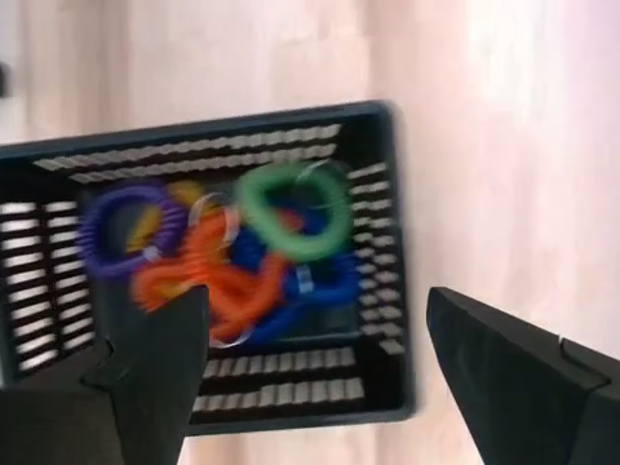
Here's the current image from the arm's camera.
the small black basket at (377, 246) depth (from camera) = 17.5 centimeters
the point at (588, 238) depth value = 20.4 centimeters
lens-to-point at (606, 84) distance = 19.8 centimeters
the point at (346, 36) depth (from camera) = 19.4 centimeters
